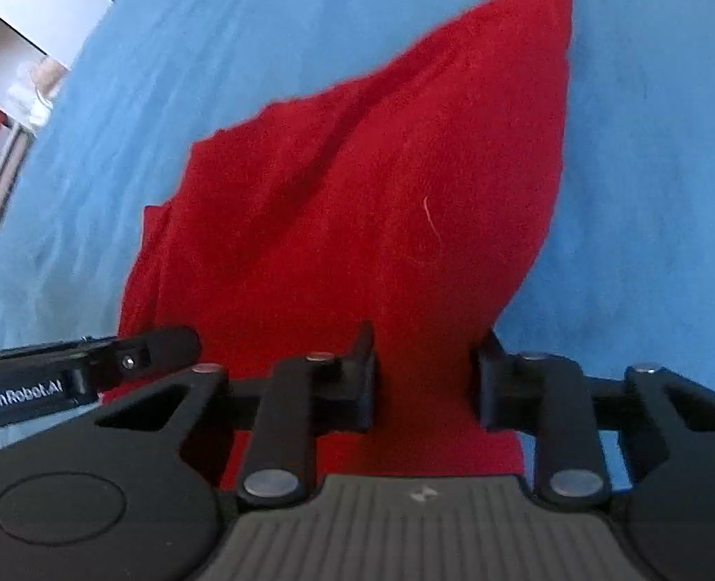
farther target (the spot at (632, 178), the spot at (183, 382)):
spot at (632, 178)
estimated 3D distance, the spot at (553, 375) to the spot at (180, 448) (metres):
0.062
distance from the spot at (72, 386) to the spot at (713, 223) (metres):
0.220
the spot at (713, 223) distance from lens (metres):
0.113
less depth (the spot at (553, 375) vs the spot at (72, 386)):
spot at (553, 375)
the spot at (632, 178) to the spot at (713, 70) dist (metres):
0.048
